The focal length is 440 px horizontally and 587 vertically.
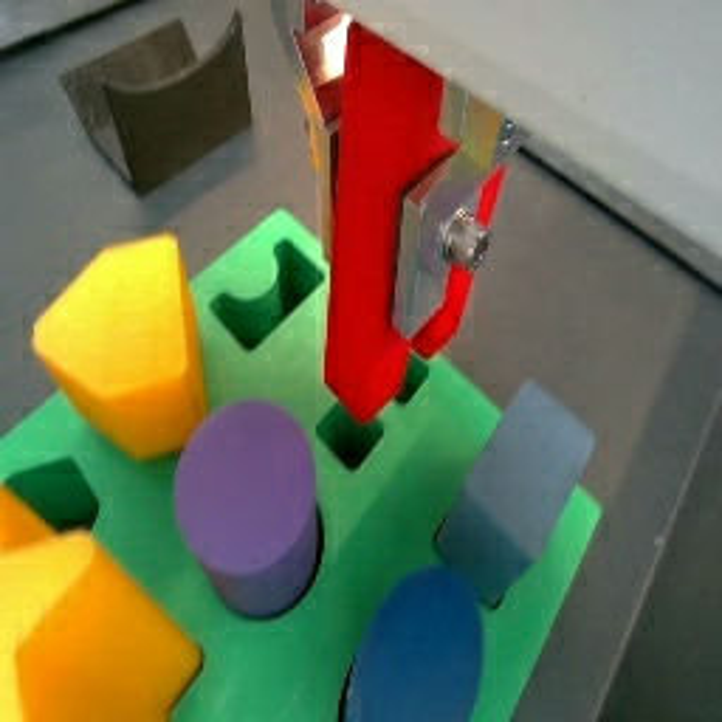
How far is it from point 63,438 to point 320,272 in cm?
15.3

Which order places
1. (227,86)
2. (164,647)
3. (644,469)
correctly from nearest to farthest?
(164,647) → (644,469) → (227,86)

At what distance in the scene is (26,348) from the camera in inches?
11.61

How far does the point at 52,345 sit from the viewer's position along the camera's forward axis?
6.96 inches

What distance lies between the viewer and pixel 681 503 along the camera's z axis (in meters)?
0.269

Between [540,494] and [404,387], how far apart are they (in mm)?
120

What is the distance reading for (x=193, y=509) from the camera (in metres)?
0.151

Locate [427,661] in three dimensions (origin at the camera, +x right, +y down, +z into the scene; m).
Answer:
(0.023, 0.068, 0.134)

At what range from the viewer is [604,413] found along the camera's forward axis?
296 millimetres

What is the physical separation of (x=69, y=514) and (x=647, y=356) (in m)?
0.384

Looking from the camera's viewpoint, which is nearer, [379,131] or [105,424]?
[379,131]

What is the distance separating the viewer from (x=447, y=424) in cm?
23.0

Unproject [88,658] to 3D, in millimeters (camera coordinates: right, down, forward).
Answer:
(-66, 55, 109)

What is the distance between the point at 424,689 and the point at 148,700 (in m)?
0.092

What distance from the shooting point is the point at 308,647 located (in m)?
0.181

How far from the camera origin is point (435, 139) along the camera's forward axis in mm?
108

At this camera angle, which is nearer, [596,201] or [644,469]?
[644,469]

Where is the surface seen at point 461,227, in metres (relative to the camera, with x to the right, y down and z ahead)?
(0.029, -0.027, 0.116)

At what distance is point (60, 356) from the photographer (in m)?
0.175

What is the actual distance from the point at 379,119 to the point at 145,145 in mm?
309

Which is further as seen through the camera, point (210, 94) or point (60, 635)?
point (210, 94)

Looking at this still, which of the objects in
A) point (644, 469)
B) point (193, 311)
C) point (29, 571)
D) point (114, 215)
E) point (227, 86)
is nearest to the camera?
point (29, 571)

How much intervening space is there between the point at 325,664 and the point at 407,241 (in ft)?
0.438
